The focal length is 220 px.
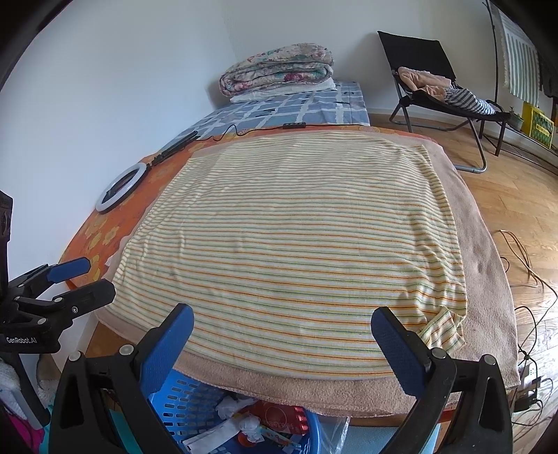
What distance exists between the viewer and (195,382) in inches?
11.48

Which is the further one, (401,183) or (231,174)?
(231,174)

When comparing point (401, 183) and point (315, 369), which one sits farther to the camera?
point (401, 183)

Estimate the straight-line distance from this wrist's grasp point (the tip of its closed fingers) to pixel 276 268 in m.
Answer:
0.12

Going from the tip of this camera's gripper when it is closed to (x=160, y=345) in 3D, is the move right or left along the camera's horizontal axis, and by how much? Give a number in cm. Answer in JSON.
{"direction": "left", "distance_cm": 5.1}

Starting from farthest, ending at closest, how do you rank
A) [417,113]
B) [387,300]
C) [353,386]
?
[417,113] → [387,300] → [353,386]

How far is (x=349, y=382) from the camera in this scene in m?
0.16

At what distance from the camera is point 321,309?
0.21 meters

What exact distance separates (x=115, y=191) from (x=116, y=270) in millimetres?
502

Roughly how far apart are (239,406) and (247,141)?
2.048ft

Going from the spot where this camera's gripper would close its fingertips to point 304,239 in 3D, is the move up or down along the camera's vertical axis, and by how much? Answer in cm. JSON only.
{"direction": "up", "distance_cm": 4.0}

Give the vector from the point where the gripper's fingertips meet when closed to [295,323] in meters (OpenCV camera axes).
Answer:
(0.014, 0.046, 0.080)

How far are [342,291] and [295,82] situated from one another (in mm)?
1343

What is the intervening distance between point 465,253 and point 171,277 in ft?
1.36

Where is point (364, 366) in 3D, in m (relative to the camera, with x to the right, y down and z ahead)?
(0.079, 0.115, 0.165)

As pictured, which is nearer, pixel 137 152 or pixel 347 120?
pixel 347 120

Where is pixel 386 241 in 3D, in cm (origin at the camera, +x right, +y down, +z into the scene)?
(13.5, -0.1, 24.8)

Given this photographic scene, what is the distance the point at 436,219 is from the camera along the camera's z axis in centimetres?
25.4

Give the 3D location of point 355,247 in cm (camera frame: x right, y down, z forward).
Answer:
(9.2, 0.6, 25.1)

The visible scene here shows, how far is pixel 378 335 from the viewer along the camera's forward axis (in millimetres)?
96

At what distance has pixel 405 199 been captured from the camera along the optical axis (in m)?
0.29

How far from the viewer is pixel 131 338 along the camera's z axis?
0.23m

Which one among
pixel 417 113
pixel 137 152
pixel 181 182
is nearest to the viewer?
pixel 181 182

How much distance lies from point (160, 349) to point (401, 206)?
325mm

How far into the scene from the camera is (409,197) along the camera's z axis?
28.8 centimetres

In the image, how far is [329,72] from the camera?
0.96 m

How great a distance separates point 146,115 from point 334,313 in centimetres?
118.0
